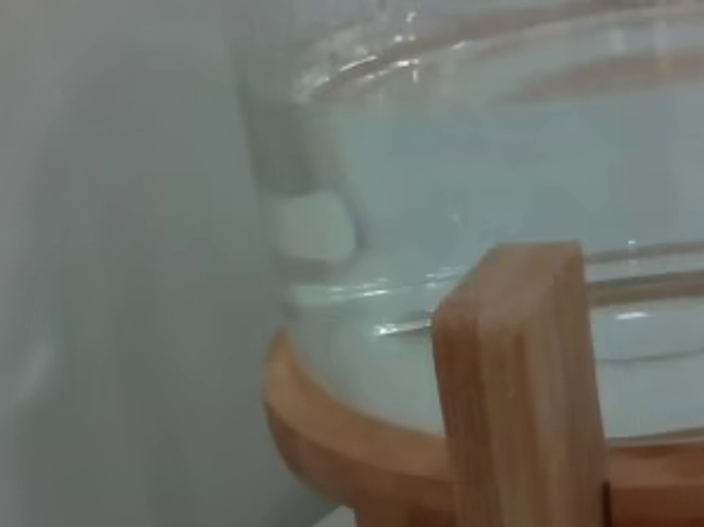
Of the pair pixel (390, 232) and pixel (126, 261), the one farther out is pixel (126, 261).
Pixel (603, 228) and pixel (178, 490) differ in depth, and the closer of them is pixel (603, 228).
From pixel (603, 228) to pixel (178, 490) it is 0.21 metres.
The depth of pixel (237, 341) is 0.42 metres.
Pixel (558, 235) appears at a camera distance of 0.24 metres.
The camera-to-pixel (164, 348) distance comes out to 0.40 metres.
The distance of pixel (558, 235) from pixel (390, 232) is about 0.03 metres.
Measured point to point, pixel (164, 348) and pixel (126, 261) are 0.03 metres apart.
